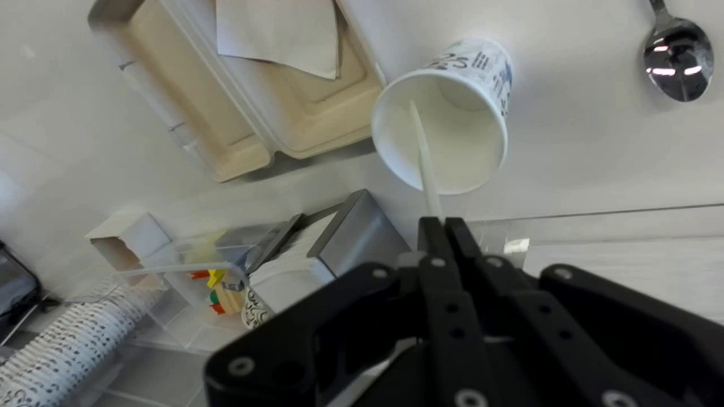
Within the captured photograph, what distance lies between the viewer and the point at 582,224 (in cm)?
38.9

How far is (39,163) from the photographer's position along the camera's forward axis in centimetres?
80.5

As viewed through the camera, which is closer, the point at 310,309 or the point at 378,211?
the point at 310,309

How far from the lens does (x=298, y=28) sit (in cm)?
37.6

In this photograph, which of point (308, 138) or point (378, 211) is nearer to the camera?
point (308, 138)

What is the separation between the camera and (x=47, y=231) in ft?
3.396

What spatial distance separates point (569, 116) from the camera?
1.091 ft

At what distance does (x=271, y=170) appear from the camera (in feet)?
1.734

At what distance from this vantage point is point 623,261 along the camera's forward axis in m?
0.381

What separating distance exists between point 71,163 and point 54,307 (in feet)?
3.087

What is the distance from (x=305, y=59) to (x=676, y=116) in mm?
306

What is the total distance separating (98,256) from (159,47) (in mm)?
724

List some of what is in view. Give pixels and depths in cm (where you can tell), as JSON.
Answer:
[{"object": "spoon", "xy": [678, 60], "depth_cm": 26.2}, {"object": "straw", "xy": [423, 150]}]

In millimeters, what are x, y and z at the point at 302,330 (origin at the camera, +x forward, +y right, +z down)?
(95, -14, 29)

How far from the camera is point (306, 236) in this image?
0.516m

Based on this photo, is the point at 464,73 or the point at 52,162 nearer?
the point at 464,73

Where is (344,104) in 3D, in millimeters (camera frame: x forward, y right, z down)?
(410, -21, -99)

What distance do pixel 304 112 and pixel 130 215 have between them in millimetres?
503
